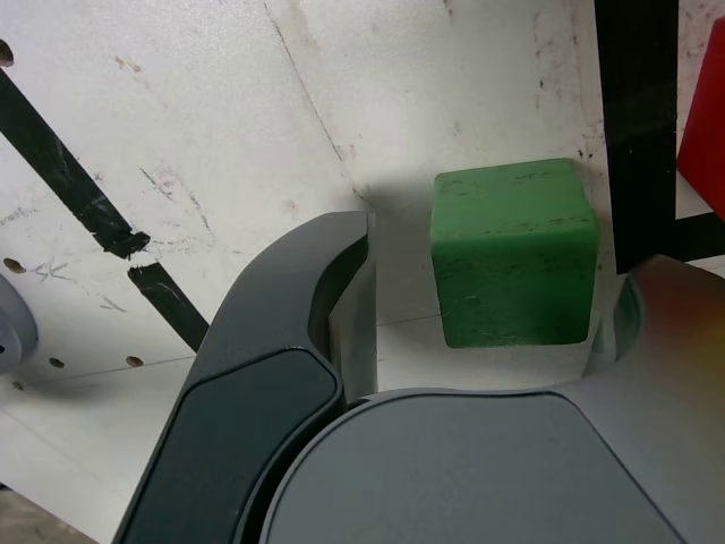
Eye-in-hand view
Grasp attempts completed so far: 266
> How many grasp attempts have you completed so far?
I have completed 266 grasp attempts so far.
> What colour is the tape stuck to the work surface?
Black
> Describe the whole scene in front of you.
Your grey gripper reaches over a scuffed white surface, with a green block between its open fingers. Strips of black tape run across the surface on both sides, and part of a red object shows at the right edge. There are also a few small holes and a rounded grey object at the left edge.
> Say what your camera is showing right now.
Your gripper is open around a block on a worn white surface marked with dark tape.
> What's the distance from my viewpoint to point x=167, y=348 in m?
0.222 m.
